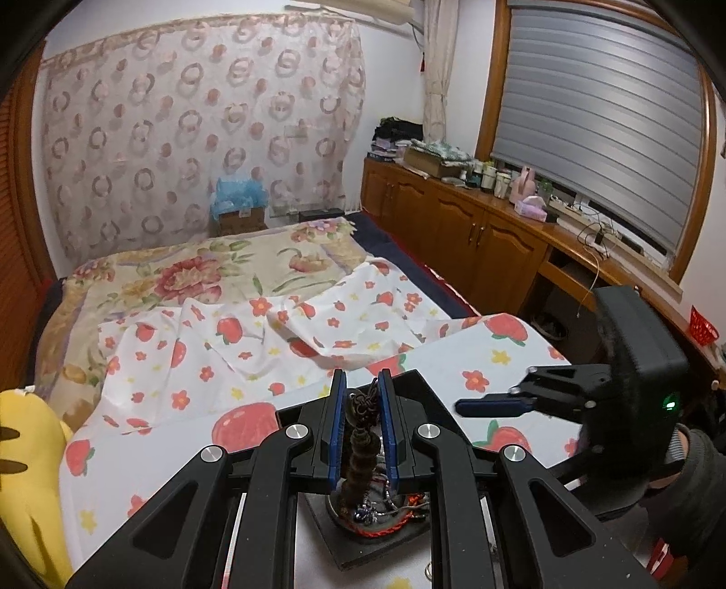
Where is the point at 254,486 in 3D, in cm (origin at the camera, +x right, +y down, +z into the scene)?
(-2.7, 4.4, 5.5)

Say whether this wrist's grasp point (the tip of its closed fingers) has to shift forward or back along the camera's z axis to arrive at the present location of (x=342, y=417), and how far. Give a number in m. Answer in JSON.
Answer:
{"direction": "back", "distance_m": 0.038}

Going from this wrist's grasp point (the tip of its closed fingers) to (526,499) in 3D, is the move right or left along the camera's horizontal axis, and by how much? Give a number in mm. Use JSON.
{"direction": "right", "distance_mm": 40}

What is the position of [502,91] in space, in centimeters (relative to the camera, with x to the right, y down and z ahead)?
(92.8, -145.2, 126.1)

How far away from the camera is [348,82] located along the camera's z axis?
1.484m

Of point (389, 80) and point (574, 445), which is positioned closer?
point (574, 445)

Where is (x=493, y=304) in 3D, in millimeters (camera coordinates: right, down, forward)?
(701, -22, 1381)

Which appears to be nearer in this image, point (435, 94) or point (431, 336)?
point (431, 336)

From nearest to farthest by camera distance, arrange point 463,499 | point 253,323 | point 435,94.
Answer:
point 463,499, point 253,323, point 435,94

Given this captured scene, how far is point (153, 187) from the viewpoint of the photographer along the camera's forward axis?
1.267 meters

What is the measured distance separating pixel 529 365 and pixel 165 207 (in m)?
1.994

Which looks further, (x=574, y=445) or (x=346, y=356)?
(x=346, y=356)

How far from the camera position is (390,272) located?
3.192 ft

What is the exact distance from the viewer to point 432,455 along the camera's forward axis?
7.1 centimetres

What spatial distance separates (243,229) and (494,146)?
174.6cm

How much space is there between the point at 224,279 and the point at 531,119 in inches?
74.70

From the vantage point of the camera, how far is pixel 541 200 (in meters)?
1.116

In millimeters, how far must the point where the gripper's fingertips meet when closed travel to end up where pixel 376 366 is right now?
186

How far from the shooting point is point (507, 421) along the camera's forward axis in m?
0.265

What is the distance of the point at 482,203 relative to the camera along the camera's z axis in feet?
4.176

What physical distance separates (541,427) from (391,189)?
187.4 centimetres

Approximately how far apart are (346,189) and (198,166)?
1147 millimetres

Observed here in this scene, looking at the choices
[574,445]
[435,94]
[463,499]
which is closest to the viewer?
[463,499]

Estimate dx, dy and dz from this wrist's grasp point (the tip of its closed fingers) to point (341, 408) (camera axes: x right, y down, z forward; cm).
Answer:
(-0.7, 0.1, -3.5)

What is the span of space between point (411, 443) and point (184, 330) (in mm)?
644

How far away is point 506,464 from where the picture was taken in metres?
0.060

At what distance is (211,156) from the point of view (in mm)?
1398
